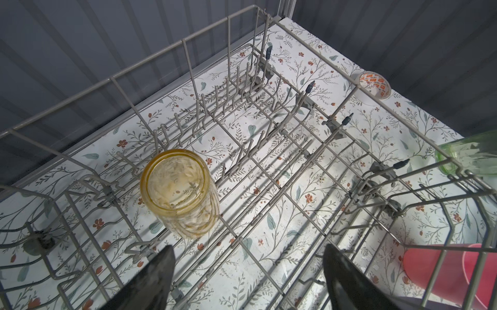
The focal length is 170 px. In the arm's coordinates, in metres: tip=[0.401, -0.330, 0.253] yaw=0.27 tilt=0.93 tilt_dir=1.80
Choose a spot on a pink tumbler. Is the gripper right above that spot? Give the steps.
Pink tumbler: pixel (420, 260)
Spot straight below the gripper: (239, 250)
Gap right in the picture ≈ 0.296 m
Gap up in the picture ≈ -0.014 m
Picture right, in the arm's axes = (cos(yaw), sin(yaw)) = (cos(0.27), sin(0.27)) = (0.964, 0.267)
Picture up, in the arm's axes = (-sin(yaw), cos(yaw)) = (-0.267, 0.964)
Move = gap right × picture right + gap up × picture up = 0.296 × (0.964, 0.267) + (-0.014) × (-0.267, 0.964) = (0.289, 0.066) m
New position = tip + move = (0.401, -0.330) + (0.289, 0.066) = (0.690, -0.264) m
Length of the move = √(0.289² + 0.066²) = 0.296 m
Lined up (within 0.02 m)? 0.296 ≥ 0.02, so no
